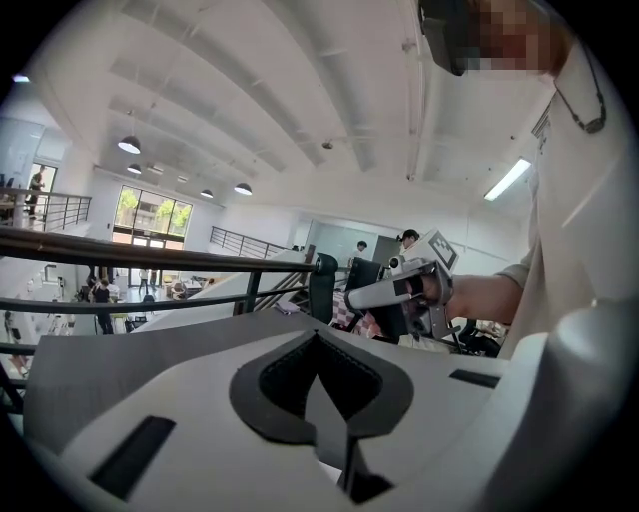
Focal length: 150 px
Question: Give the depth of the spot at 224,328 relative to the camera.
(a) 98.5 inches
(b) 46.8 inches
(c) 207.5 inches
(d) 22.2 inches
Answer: d

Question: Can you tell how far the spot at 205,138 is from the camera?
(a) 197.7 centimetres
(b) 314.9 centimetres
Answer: b

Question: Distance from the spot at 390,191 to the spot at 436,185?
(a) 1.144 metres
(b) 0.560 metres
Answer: a

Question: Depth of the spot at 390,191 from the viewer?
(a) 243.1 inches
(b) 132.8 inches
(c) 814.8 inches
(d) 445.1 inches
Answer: b

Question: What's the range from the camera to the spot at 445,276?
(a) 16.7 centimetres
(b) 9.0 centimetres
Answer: a

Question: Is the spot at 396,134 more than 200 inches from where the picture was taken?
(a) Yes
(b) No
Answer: b

